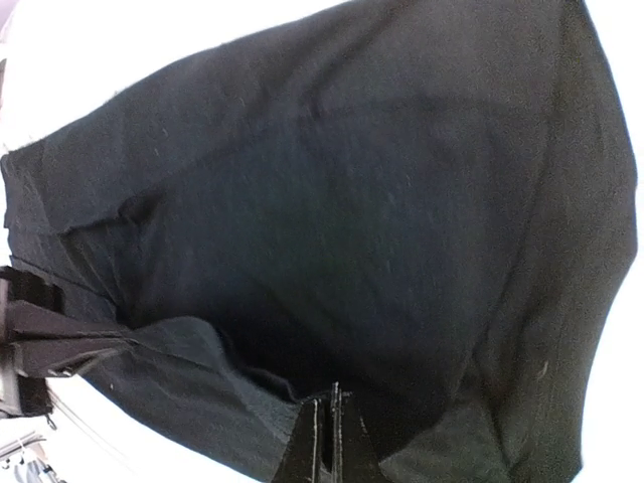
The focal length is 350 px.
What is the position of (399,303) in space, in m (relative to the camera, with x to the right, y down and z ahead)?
(0.037, 0.028, 0.144)

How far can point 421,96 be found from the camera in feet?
0.436

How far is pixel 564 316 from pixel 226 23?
226 millimetres

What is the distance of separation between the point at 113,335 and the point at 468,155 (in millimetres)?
219

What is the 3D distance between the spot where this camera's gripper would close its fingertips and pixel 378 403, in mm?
74

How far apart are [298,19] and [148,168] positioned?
0.433ft

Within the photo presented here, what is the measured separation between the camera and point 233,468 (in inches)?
8.88

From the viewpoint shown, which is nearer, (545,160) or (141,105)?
(545,160)

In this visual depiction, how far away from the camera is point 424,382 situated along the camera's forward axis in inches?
5.65

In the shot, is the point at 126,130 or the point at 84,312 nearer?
the point at 126,130

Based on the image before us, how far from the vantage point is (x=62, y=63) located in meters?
0.269

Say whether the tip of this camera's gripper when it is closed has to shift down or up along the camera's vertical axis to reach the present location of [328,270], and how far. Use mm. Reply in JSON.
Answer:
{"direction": "up", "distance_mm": 38}

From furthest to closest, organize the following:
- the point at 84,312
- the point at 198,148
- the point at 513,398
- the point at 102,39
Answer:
the point at 84,312
the point at 102,39
the point at 198,148
the point at 513,398

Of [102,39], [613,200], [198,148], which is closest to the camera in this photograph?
[613,200]

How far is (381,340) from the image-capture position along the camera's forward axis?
151 mm

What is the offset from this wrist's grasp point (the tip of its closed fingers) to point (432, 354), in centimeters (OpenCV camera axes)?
(5.1, -0.1, 4.7)

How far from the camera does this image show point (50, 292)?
0.688 ft

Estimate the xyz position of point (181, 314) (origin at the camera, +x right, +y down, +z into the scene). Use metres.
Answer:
(-0.086, 0.049, 0.212)

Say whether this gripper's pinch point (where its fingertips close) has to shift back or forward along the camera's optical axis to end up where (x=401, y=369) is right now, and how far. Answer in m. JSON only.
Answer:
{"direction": "forward", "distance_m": 0.054}

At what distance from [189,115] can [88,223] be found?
6.16 inches

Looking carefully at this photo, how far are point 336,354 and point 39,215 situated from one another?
0.375 meters

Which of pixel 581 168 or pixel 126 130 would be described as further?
pixel 126 130

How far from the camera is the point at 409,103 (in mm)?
135

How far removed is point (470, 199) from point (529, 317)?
5.5 centimetres

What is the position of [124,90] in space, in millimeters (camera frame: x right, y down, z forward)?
(-143, -112, 219)

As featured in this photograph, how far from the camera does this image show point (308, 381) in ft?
0.561

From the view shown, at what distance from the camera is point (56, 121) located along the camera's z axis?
11.13 inches
